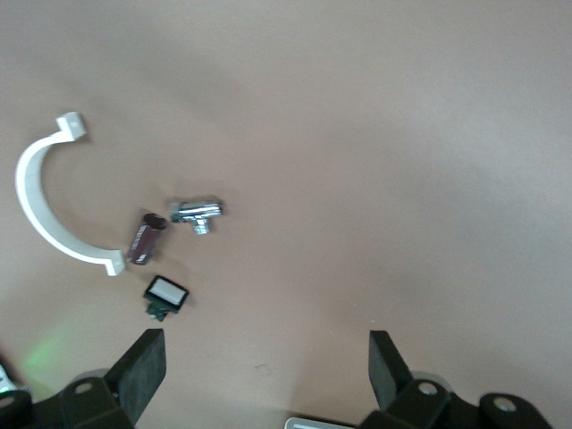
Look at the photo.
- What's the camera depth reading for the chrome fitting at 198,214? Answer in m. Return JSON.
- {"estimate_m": 0.393}
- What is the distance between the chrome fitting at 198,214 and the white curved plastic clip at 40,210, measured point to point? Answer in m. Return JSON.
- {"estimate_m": 0.203}
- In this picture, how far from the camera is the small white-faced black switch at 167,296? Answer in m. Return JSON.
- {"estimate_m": 0.441}
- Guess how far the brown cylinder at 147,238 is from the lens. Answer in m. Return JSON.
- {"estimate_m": 0.405}
